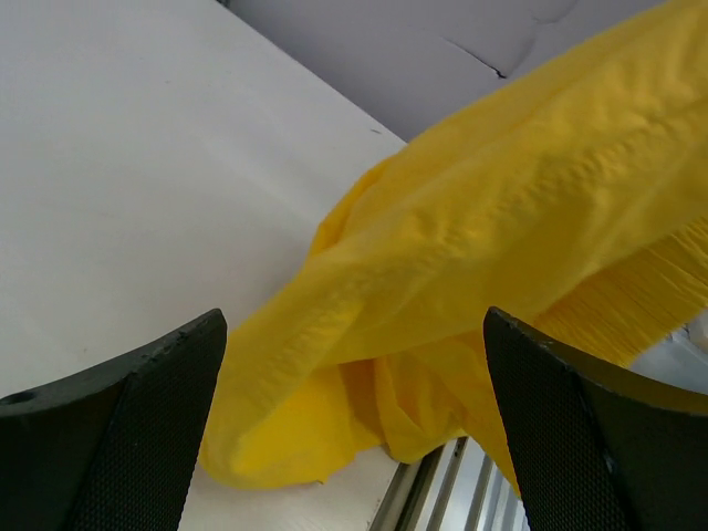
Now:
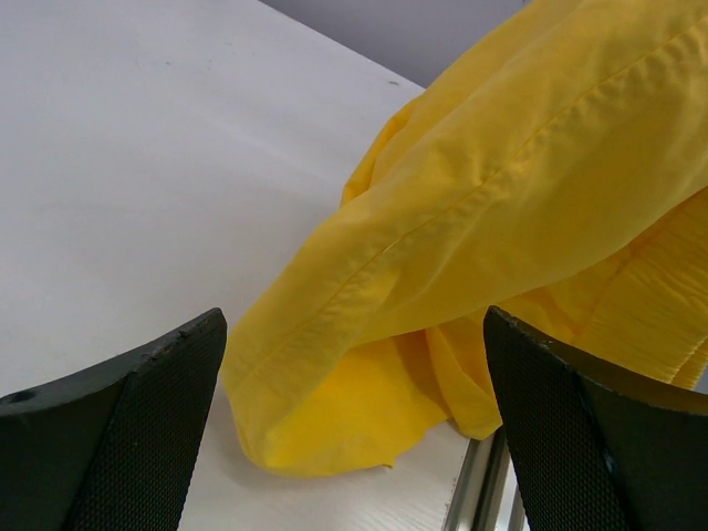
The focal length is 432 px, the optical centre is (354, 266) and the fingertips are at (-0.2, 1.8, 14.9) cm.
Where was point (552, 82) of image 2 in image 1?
[503, 175]
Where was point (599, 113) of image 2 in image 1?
[535, 202]
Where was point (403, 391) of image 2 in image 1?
[344, 416]
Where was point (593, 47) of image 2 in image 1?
[533, 156]
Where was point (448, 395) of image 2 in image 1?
[385, 421]
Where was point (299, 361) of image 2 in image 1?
[275, 372]
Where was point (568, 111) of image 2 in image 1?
[513, 198]
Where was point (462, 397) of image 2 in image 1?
[396, 425]
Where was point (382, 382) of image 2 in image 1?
[325, 404]
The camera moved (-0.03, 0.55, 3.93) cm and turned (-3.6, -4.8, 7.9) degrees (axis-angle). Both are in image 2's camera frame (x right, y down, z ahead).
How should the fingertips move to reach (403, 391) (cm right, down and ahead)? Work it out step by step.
Same point in image 1: (344, 416)
Lens distortion: small
With the camera's turn undone = (344, 416) rotated by (3.6, 4.8, -7.9) degrees = (399, 384)
Disparity in y = 384 - 391 = -7 px, too small to triangulate
Depth by eye ≈ 30.9 cm
Right of the camera = (x - centre x) · depth / focal length = (403 - 354) · 30.9 / 432 = 3.5 cm
Down from the camera = (y - centre y) · depth / focal length = (391 - 266) · 30.9 / 432 = 8.9 cm
Offset = (right, down, depth) - fingertips = (3.5, 8.9, 30.9) - (-0.2, 1.8, 14.9) = (3.7, 7.1, 16.0) cm
Between the fingers? no
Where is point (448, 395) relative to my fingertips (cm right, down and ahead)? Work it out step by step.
Same point in image 1: (385, 421)
Lens distortion: small, but the parallax is too slight for a reliable depth
Depth by eye ≈ 31.0 cm
Right of the camera ≈ 6.8 cm
Down from the camera ≈ 9.4 cm
Offset = (right, down, depth) - fingertips = (6.8, 9.4, 31.0) - (-0.2, 1.8, 14.9) = (7.0, 7.6, 16.1) cm
Between the fingers? no
